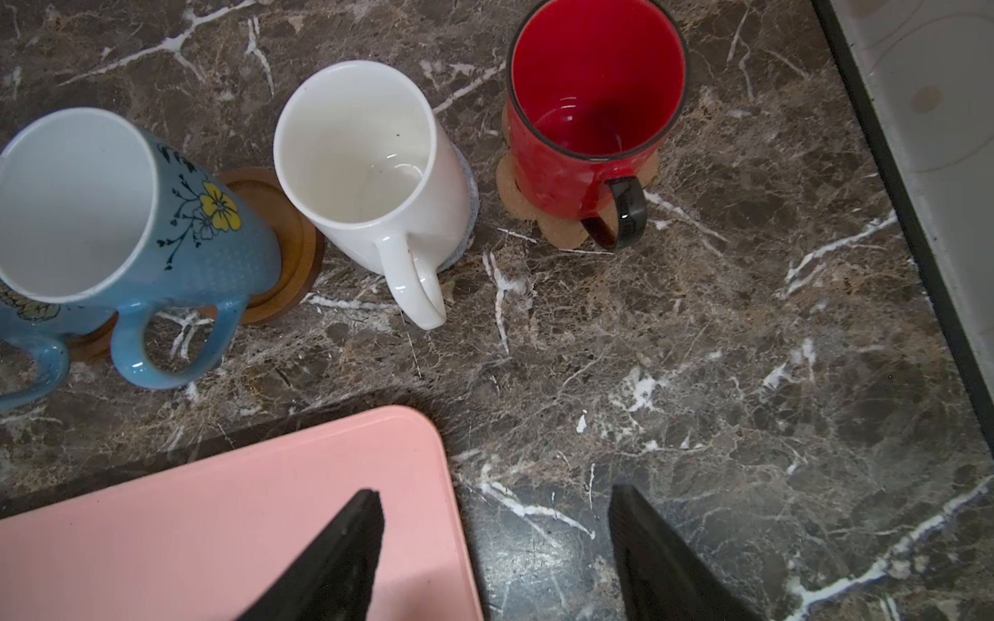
How far should you strafe to line up with the red cup?

Approximately 6.2 cm right.

Hand frame: the red cup's up/down offset from the tool axis?

A correction of 11.9 cm up.

how much up/down does the arm need to go, in the tool frame, to face the brown coaster near (253, 182) straight on

Approximately 4.9 cm up.

Robot, how far forward along the gripper's pointing direction is the red cup from your fingertips?

Looks like 17.9 cm.

How far is the brown coaster near (253, 182) displaced sideways from the gripper fingers?

Just about 17.9 cm left.

How far should I advance the hand so its fingertips are level with the brown coaster near (253, 182)?

21.2 cm more.

